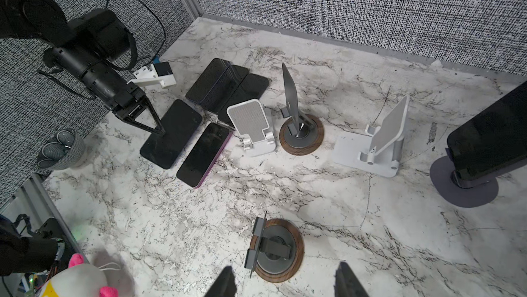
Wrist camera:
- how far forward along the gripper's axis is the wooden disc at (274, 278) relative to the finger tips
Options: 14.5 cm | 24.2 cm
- 14.5 cm
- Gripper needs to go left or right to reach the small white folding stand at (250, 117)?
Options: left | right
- left
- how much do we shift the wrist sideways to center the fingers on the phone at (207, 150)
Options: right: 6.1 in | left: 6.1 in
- left: 6.1 in
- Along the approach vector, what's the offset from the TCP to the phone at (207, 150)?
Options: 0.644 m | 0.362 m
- 0.362 m
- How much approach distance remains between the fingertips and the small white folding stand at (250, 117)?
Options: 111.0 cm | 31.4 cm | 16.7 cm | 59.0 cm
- 31.4 cm
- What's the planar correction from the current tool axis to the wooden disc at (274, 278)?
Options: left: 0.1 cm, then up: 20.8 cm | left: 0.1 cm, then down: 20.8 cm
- left: 0.1 cm, then down: 20.8 cm
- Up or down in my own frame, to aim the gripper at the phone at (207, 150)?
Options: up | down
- down
